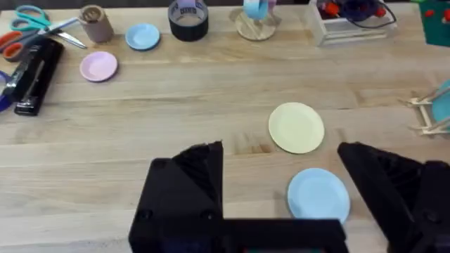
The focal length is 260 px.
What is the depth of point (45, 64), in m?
0.556
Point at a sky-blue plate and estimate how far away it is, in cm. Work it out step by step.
Location: (318, 197)
Opposite edges: (287, 190), (349, 199)
Span in the image = √((349 − 287)² + (199 − 190)²) = 63 px
Real span ≈ 11.6 cm
Depth = focal length × real span / span in the image = 260 × 11.6 / 63 = 47.9 cm
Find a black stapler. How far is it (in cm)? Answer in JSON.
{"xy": [34, 74], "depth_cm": 52.5}
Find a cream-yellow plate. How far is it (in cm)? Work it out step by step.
Location: (295, 126)
Opposite edges: (268, 127), (324, 127)
Span in the image = 324 − 268 = 56 px
Real span ≈ 11.8 cm
Depth = focal length × real span / span in the image = 260 × 11.8 / 56 = 54.8 cm
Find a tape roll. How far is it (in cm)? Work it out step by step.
Location: (188, 17)
Opposite edges: (169, 21), (208, 21)
Span in the image = 208 − 169 = 39 px
Real span ≈ 9.0 cm
Depth = focal length × real span / span in the image = 260 × 9.0 / 39 = 60.0 cm
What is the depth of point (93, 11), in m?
0.570
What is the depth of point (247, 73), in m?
0.587
